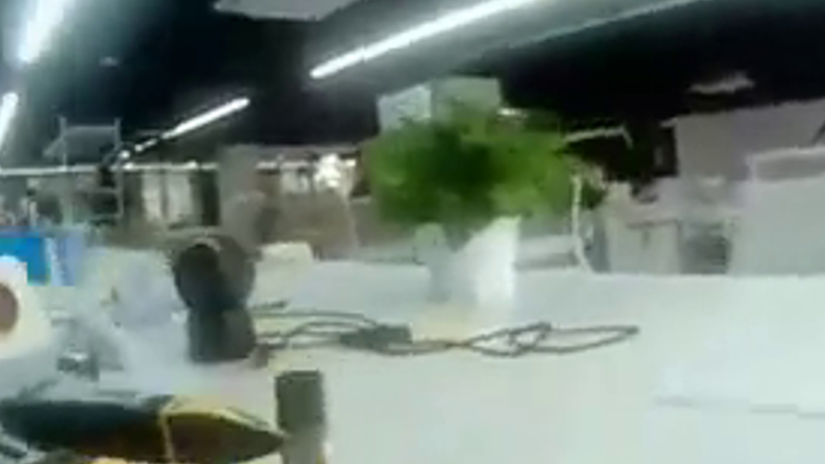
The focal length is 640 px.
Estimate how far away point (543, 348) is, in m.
0.658
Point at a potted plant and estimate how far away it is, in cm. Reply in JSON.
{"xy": [456, 179], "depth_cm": 94.8}
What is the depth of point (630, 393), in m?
0.476
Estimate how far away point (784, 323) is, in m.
0.624
